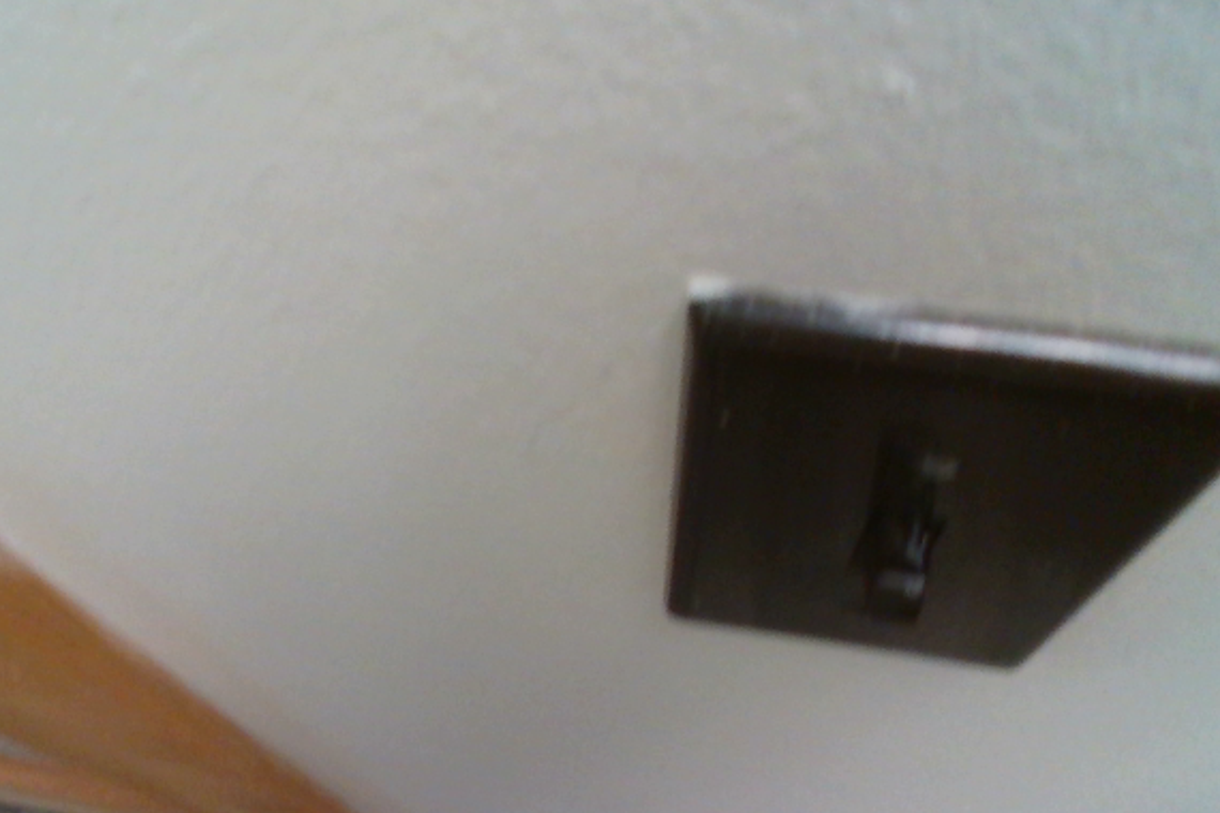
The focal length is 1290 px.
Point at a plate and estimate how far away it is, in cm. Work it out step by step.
Position in the image: (778, 480)
Endpoints: (682, 449), (1171, 521)
Size in the image = √((1171 − 682)² + (521 − 449)²) = 494 px
Actual size ≈ 6.0 cm
Distance = focal length × actual size / size in the image = 1290 × 6.0 / 494 = 15.7 cm
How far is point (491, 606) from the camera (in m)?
0.259
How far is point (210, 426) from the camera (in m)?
0.195
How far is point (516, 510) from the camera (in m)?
0.208
